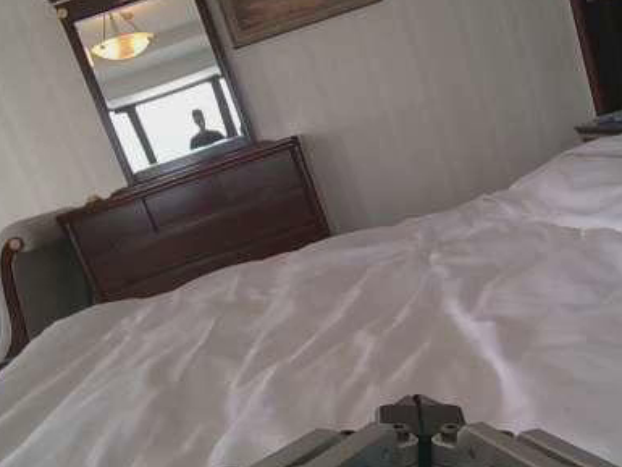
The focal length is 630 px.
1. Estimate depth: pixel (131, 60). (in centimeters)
335
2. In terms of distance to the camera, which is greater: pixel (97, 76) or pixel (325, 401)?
pixel (97, 76)
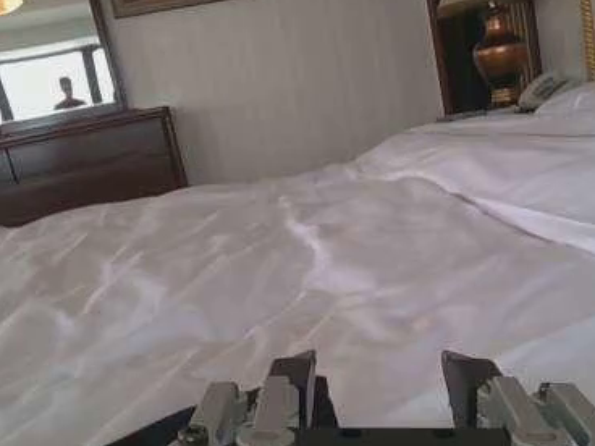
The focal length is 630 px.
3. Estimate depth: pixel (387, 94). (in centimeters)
373
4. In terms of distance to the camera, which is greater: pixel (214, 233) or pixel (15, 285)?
pixel (214, 233)
